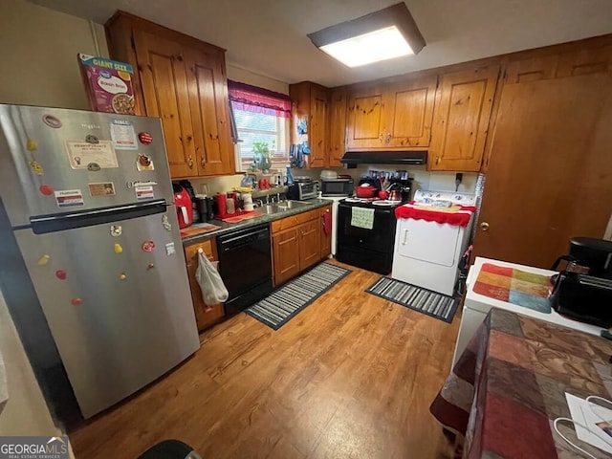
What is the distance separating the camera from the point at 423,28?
1708mm

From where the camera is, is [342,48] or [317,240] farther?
[317,240]

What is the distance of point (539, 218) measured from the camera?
6.26ft

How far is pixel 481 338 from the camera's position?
1040 millimetres

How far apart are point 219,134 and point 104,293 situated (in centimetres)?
147

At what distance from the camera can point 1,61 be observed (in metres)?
1.37

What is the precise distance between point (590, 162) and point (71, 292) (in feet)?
10.8

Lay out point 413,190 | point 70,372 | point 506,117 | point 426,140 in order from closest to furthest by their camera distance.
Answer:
point 70,372
point 506,117
point 426,140
point 413,190

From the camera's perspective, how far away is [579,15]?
1533 millimetres

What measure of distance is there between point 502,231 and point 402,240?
91 centimetres

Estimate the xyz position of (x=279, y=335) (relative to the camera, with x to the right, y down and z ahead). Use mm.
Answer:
(-222, 893, 2051)

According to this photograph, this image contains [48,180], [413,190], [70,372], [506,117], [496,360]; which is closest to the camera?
[496,360]

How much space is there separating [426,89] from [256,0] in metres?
2.01

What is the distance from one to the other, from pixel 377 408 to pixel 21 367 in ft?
5.47

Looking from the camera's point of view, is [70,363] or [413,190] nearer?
[70,363]

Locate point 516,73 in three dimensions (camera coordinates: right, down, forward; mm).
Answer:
(1848, -1370, 2127)

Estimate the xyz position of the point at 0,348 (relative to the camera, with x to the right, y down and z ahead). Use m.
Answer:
(-0.86, 0.33, 0.68)

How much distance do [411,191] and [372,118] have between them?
1070 mm

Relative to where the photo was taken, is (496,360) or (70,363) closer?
(496,360)

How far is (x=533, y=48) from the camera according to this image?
2.02 m

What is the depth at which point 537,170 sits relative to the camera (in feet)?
6.05

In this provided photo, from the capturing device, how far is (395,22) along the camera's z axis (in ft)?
4.93

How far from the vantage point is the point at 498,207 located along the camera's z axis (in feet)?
6.66
